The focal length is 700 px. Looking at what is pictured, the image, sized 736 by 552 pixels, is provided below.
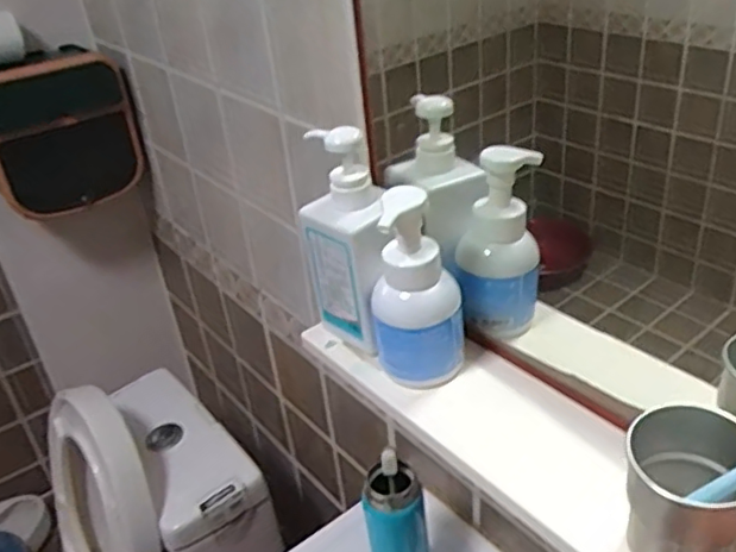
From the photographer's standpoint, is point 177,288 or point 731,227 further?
point 731,227

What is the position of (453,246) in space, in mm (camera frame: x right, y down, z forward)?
(76, -26, 621)

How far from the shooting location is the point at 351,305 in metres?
0.61

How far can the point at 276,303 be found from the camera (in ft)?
3.43

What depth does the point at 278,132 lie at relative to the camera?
2.780 ft

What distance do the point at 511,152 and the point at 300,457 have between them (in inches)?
30.65

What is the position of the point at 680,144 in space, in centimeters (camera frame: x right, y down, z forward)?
(114.8, -48.3, 251.6)

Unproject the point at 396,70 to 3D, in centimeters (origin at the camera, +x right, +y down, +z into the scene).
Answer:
(9.5, -67.4, 231.1)

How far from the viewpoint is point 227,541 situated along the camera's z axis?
3.480 feet

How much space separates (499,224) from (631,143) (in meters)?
2.31

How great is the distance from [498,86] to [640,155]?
615 millimetres

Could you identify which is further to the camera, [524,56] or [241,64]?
[524,56]

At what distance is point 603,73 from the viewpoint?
8.581 ft

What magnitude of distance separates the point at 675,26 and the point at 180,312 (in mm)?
1908

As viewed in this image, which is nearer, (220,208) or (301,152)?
(301,152)

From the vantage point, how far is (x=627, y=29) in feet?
8.09

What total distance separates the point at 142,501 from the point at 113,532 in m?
0.06

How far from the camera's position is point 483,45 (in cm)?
258.7

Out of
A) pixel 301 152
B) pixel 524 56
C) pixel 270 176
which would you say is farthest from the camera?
pixel 524 56

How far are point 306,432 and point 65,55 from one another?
0.71m

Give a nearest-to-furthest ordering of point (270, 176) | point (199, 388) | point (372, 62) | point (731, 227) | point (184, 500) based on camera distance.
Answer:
1. point (270, 176)
2. point (184, 500)
3. point (199, 388)
4. point (372, 62)
5. point (731, 227)

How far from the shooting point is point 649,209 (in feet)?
8.98

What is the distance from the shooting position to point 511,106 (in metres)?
2.85
